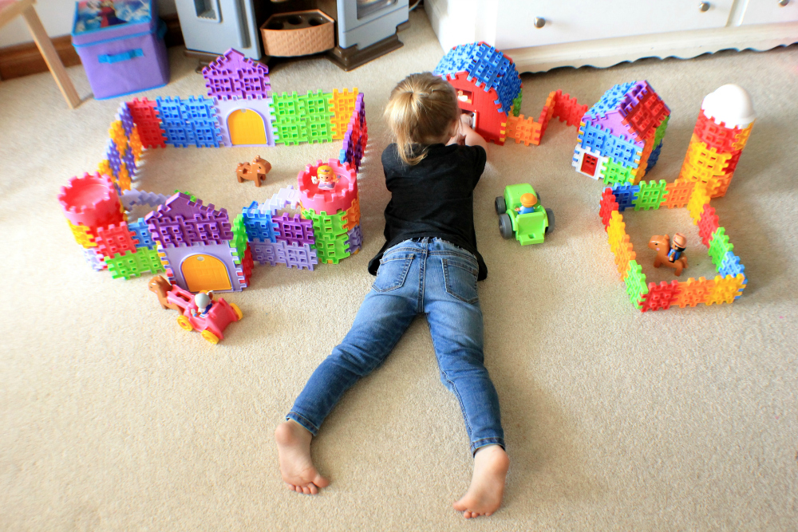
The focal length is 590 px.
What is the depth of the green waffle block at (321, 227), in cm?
155.2
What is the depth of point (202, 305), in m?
1.439
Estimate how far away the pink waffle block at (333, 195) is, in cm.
153.2
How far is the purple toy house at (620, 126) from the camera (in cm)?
174.0
